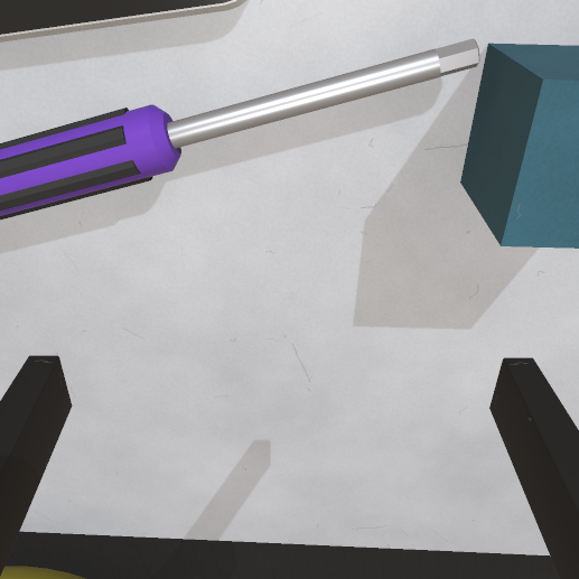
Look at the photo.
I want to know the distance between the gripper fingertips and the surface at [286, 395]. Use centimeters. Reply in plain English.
About 10.6 centimetres from the surface at [286, 395].
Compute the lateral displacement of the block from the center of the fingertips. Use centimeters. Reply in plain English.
6.6 centimetres right, more or less.
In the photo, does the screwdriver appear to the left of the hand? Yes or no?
Yes
